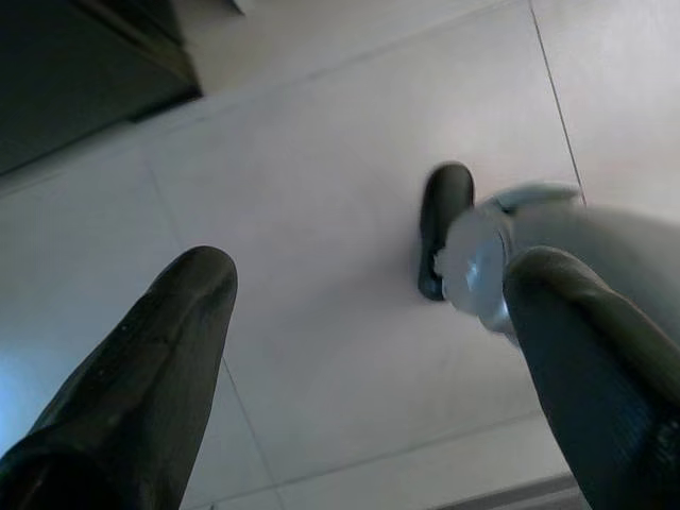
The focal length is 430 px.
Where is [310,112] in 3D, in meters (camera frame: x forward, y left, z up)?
(0.576, 0.044, 0.189)

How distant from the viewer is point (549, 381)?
86 mm

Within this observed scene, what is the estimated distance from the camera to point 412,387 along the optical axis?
0.63m

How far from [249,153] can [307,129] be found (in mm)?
86

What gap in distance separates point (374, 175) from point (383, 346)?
24.2 cm

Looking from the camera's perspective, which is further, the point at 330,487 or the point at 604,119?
the point at 330,487

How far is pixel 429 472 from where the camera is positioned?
25.74 inches

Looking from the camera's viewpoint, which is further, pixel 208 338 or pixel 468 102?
pixel 468 102

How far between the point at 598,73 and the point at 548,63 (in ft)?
0.22

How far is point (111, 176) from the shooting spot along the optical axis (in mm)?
603

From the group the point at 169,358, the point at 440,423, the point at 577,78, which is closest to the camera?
the point at 169,358

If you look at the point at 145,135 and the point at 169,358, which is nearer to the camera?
the point at 169,358

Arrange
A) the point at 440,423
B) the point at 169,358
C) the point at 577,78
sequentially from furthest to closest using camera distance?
the point at 440,423
the point at 577,78
the point at 169,358

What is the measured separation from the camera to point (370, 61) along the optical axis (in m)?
0.57

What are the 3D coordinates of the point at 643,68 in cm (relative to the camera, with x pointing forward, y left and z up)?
(56.0, -39.0, 24.1)

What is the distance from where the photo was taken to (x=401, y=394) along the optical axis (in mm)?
636

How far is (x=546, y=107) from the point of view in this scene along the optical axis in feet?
1.87

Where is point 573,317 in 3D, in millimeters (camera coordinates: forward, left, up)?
(76, -40, -11)

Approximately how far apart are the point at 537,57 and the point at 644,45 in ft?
0.45

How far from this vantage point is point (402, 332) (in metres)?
0.62

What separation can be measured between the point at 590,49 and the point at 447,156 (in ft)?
0.74

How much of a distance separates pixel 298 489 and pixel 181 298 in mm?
699

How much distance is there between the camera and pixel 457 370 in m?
0.62
